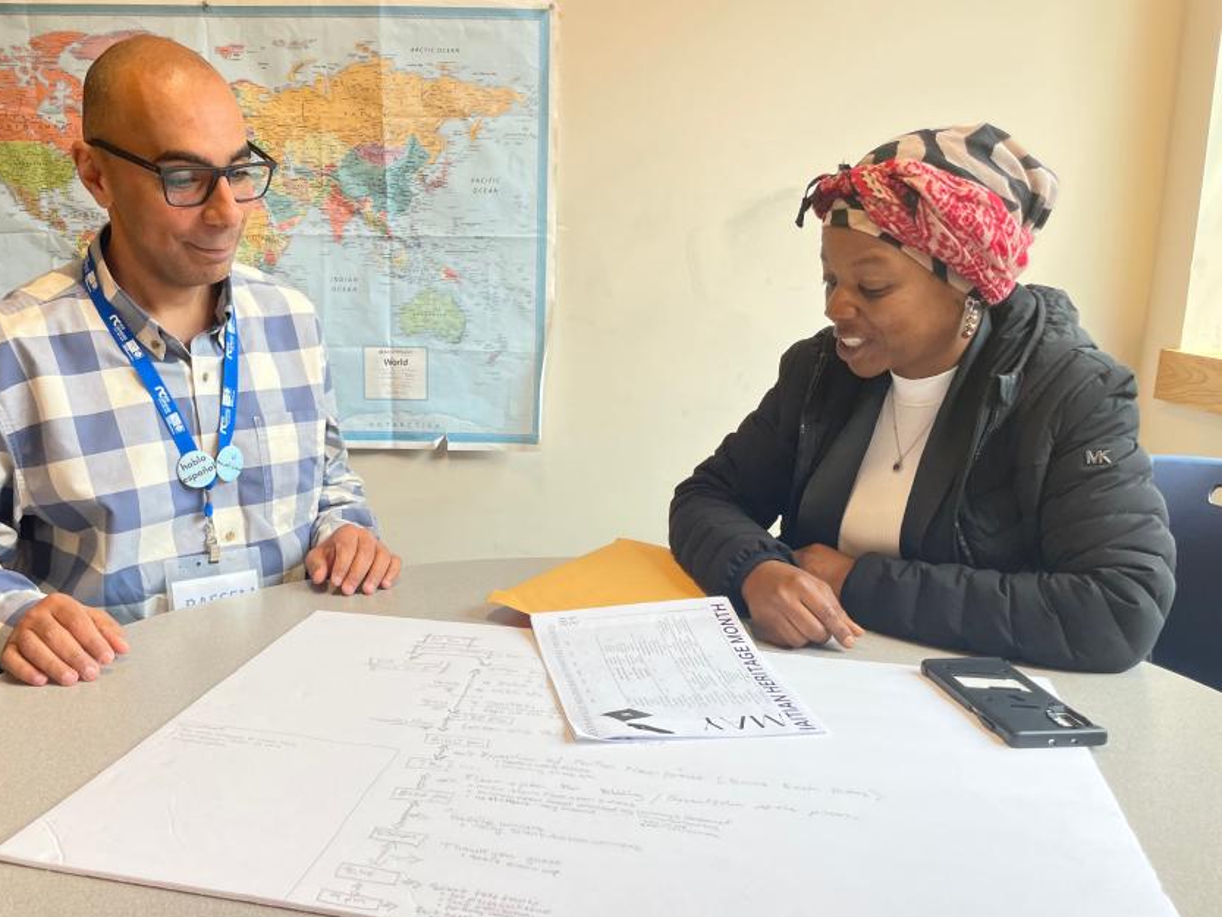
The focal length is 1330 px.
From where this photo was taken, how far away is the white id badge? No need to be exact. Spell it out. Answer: One hundred forty-two centimetres
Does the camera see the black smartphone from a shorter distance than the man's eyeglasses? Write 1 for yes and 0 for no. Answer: 1
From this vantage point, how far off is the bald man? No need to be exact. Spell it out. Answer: One hundred forty centimetres
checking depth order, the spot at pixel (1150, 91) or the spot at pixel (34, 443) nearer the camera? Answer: The spot at pixel (34, 443)
